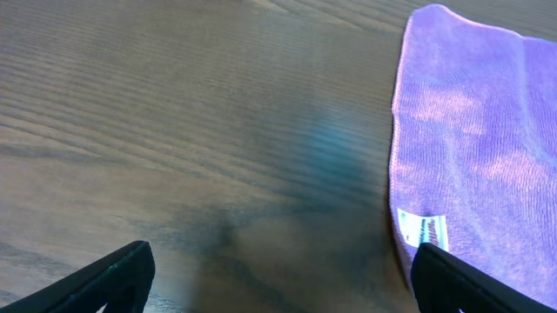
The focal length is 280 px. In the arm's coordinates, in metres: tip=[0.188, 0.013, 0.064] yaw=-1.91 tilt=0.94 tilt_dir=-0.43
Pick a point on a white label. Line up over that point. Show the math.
White label: at (422, 229)
Spot straight below the gripper: (261, 276)
Offset right in the picture ≈ 0.106 m
Offset up in the picture ≈ 0.030 m
Picture right, in the arm's axes = (cos(yaw), sin(yaw)) = (cos(-1.91), sin(-1.91)) = (-0.333, -0.943)
Picture up, in the arm's axes = (-sin(yaw), cos(yaw)) = (0.943, -0.333)
Move = offset right × picture right + offset up × picture up = 0.106 × (-0.333, -0.943) + 0.030 × (0.943, -0.333) = (-0.007, -0.110) m
New position = tip + move = (0.188, 0.013) + (-0.007, -0.110) = (0.181, -0.097) m
Length of the move = √((-0.007)² + (-0.110)²) = 0.110 m
Lined up to begin with (within 0.02 m)? 0.110 ≥ 0.02, so no
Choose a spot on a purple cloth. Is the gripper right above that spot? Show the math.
Purple cloth: at (474, 152)
Spot straight below the gripper: (261, 276)
Offset right in the picture ≈ 0.165 m
Offset up in the picture ≈ 0.093 m
Picture right, in the arm's axes = (cos(yaw), sin(yaw)) = (cos(-1.91), sin(-1.91)) = (-0.333, -0.943)
Picture up, in the arm's axes = (-sin(yaw), cos(yaw)) = (0.943, -0.333)
Move = offset right × picture right + offset up × picture up = 0.165 × (-0.333, -0.943) + 0.093 × (0.943, -0.333) = (0.033, -0.187) m
New position = tip + move = (0.188, 0.013) + (0.033, -0.187) = (0.221, -0.174) m
Length of the move = √(0.033² + (-0.187)²) = 0.190 m
Lined up (within 0.02 m)? 0.190 ≥ 0.02, so no
